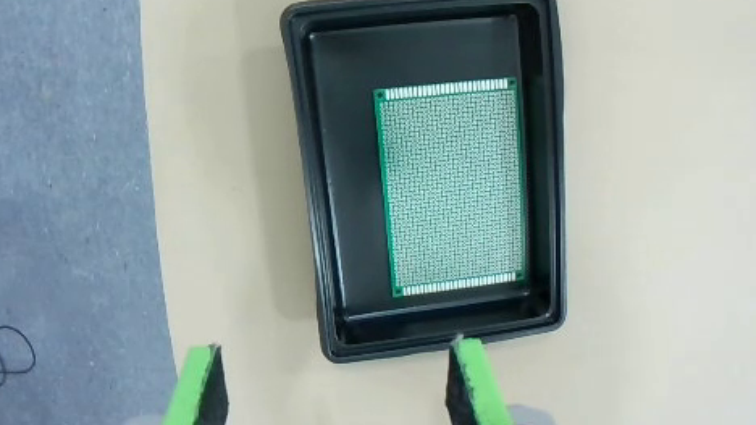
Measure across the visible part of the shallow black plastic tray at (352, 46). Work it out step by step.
Real size ≈ 13.3 cm
Edge pixels: (305, 184), (560, 152)
Size in the image = √((560 - 305)² + (184 - 152)²) = 257 px
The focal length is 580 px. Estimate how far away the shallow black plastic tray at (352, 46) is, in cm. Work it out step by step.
Depth = focal length × real size / size in the image = 580 × 13.3 / 257 = 30.0 cm
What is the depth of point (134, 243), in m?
1.23
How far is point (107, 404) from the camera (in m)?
1.33
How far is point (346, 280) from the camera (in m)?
0.33
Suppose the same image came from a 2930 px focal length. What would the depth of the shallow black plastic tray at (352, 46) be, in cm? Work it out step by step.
Depth = focal length × real size / size in the image = 2930 × 13.3 / 257 = 151.6 cm
